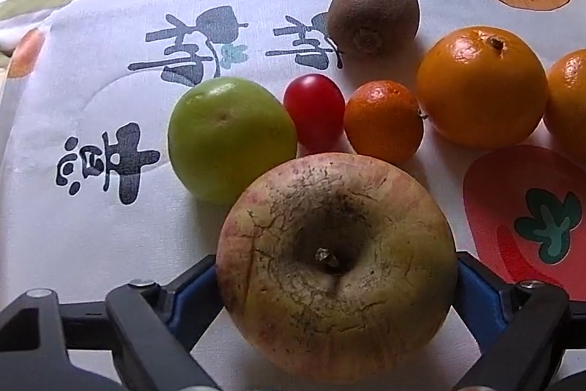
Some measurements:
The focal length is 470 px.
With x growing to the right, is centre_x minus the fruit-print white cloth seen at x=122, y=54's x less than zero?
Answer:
No
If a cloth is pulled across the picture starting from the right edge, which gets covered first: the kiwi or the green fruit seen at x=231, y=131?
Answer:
The kiwi
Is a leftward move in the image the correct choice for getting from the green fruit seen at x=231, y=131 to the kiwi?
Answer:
No
